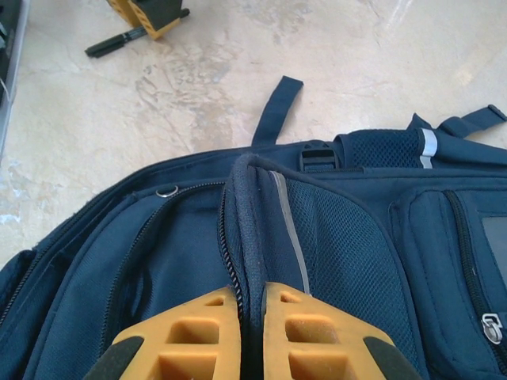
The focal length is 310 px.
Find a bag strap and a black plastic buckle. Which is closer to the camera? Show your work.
Bag strap: at (277, 108), depth: about 33.1 cm
Black plastic buckle: at (314, 158), depth: about 26.9 cm
Depths: 26.9 < 33.1
Closer to the camera: black plastic buckle
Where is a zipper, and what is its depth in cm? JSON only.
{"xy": [492, 326], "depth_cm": 19.1}
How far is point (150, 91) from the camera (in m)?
0.340
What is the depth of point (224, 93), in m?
0.346
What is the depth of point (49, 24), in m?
0.380
